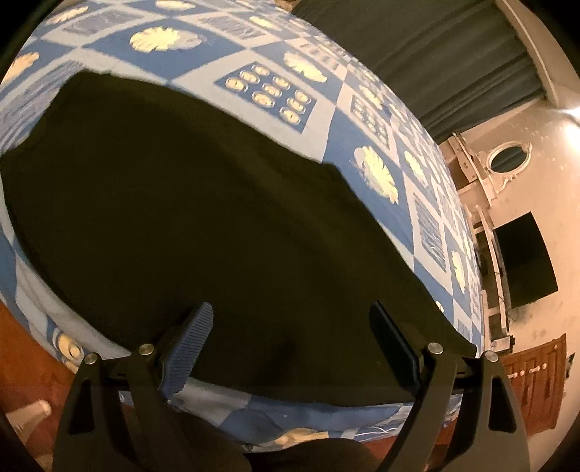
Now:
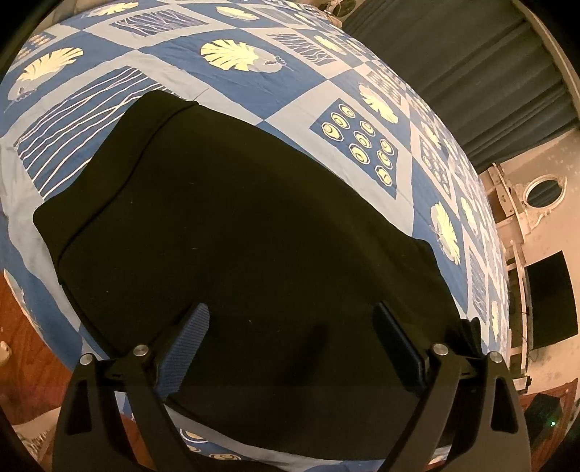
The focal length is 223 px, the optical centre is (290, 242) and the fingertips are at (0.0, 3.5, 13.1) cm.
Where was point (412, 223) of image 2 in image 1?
[323, 153]
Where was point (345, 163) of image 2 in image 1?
[243, 105]
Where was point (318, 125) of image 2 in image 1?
[222, 80]
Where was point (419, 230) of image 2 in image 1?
[333, 161]
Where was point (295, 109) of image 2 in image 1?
[202, 71]
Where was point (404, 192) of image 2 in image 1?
[316, 130]
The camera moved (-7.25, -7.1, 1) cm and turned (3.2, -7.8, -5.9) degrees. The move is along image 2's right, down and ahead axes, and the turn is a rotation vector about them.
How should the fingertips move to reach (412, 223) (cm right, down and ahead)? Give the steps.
Match in image 1: (323, 153)
Lens distortion: too large to triangulate
Depth ~ 27.4 cm
Right of the camera ~ 16.9 cm
Down from the camera ~ -2.6 cm
Offset = (right, down, depth) - fingertips = (16.9, -2.6, 27.4) - (0.0, 3.5, 13.1) = (16.9, -6.1, 14.3) cm
Would closing now pinch that exact spot? no
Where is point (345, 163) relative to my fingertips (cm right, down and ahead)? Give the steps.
Match in image 1: (243, 105)
Lens distortion: too large to triangulate
Depth ~ 24.3 cm
Right of the camera ~ 6.4 cm
Down from the camera ~ -9.2 cm
Offset = (right, down, depth) - fingertips = (6.4, -9.2, 24.3) - (0.0, 3.5, 13.1) = (6.4, -12.7, 11.2) cm
Would closing now pinch that exact spot? no
